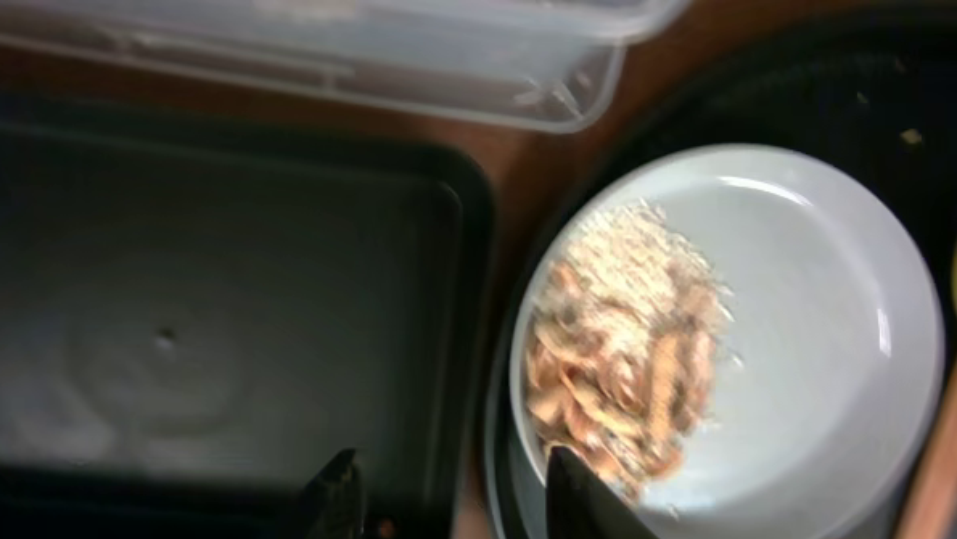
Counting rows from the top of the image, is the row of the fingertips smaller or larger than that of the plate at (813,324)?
Larger.
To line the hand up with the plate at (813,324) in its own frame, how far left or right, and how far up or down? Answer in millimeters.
Right: 164mm / down: 47mm.
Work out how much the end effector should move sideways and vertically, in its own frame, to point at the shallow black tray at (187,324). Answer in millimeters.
Left: 120mm / down: 42mm.
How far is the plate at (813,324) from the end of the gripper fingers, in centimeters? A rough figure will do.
About 22cm.
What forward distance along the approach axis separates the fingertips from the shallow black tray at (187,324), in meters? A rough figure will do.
About 0.13m.
